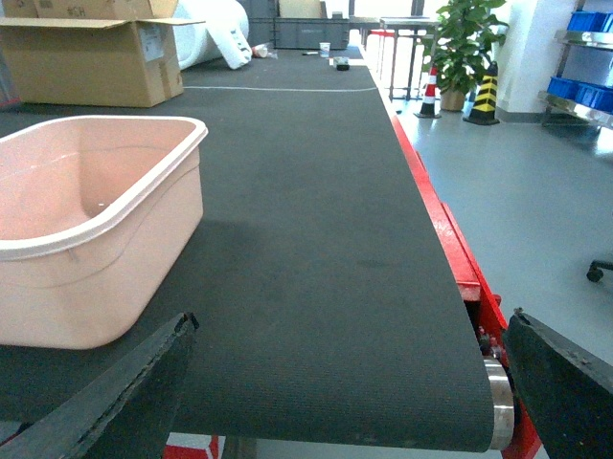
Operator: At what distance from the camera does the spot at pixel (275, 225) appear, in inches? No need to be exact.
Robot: 23 in
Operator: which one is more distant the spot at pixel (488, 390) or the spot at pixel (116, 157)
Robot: The spot at pixel (116, 157)
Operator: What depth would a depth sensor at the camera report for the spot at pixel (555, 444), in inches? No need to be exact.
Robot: 3 in
